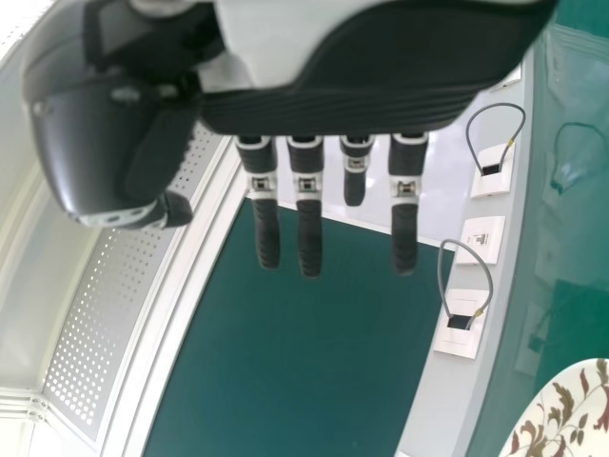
In the actual world, the surface at x=297, y=406 is how far from the surface at x=423, y=307 (centimetres)?
Answer:
Straight line: 30.8 centimeters.
How far is the surface at x=297, y=406 from where the picture was taken (centimetres)?
Answer:
The surface at x=297, y=406 sits about 63.8 centimeters away.
What's the length of the vector from the surface at x=141, y=291 to the surface at x=235, y=208 (centimetres)?
Answer:
Somewhere around 31.3 centimeters.
